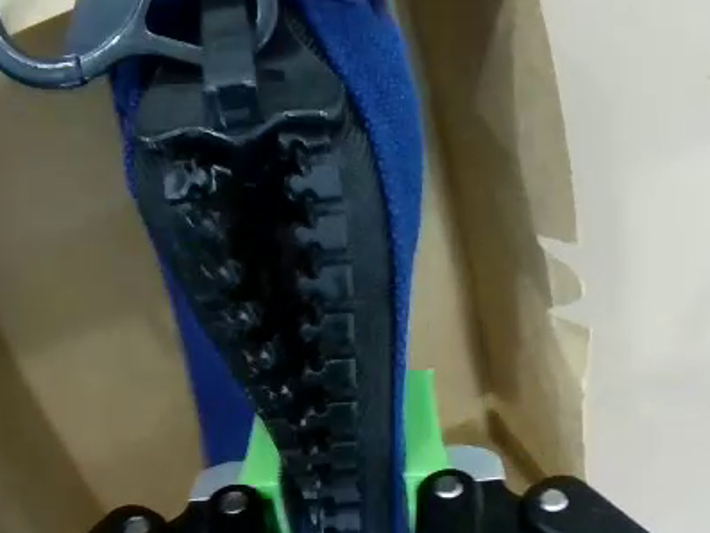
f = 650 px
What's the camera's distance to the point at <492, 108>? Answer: Close to 18.8 centimeters.
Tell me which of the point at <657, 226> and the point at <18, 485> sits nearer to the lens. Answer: The point at <18, 485> is closer to the camera.
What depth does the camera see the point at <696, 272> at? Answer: 31.3 centimeters or so.
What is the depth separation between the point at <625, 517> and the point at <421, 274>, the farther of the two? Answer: By about 16.3 centimeters.
